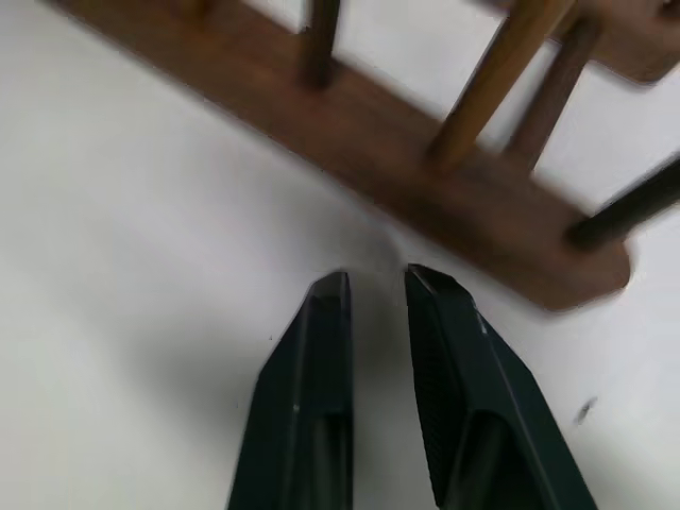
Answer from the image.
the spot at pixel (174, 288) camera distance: 4 in
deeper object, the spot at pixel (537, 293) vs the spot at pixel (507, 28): the spot at pixel (537, 293)
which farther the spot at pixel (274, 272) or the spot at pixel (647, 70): the spot at pixel (647, 70)
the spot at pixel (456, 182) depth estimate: 4 in
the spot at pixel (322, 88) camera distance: 4 in
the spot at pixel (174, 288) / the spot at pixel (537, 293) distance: 4 in
